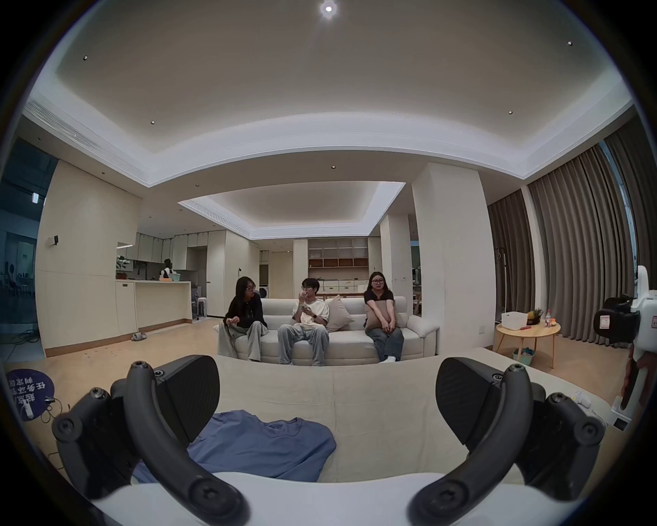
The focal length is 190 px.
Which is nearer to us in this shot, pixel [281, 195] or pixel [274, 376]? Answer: pixel [274, 376]
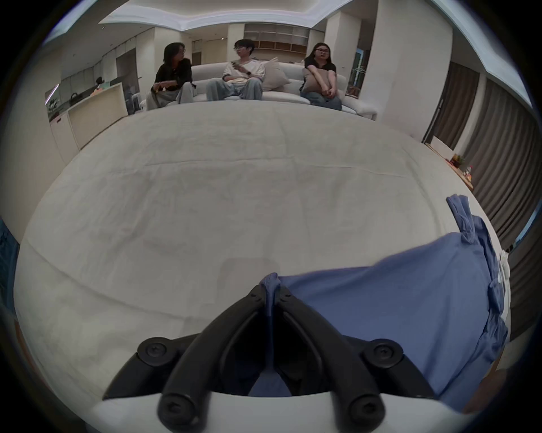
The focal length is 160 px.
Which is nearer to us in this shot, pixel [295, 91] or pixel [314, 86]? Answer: pixel [314, 86]
